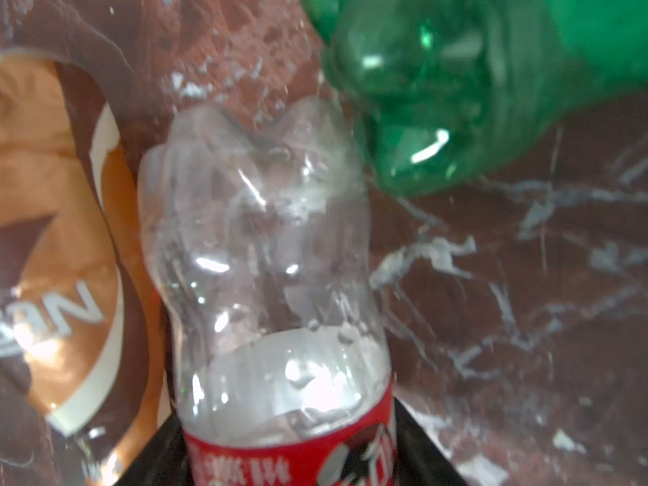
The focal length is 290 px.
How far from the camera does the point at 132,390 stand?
9.5 centimetres

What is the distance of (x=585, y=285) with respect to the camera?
10.7cm

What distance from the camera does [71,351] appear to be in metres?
0.078

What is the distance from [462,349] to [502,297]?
2.2 centimetres

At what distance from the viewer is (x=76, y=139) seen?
3.09 inches

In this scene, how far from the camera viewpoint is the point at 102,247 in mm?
83

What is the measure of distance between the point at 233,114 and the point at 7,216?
78 millimetres

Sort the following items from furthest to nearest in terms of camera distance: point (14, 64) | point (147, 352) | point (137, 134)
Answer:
point (137, 134) → point (147, 352) → point (14, 64)

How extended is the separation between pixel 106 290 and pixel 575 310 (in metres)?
0.150

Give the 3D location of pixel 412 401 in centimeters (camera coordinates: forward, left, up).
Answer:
(11.8, -3.3, -5.6)

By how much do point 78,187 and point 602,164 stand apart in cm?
15.8

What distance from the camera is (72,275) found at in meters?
0.076

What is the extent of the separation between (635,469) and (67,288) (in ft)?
0.612

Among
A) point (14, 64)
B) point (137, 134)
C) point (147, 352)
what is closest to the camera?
point (14, 64)

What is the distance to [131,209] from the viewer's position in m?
0.095

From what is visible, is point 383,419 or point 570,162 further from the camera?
point 570,162

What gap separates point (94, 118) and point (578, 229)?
0.519 feet

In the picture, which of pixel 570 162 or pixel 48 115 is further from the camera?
pixel 570 162

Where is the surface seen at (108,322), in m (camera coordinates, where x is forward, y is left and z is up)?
(0.084, 0.067, -0.023)

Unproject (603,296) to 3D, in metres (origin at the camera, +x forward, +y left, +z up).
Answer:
(0.106, -0.087, -0.016)

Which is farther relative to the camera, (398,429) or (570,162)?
(570,162)

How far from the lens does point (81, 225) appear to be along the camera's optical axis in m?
0.077

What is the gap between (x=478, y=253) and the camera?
0.109 m
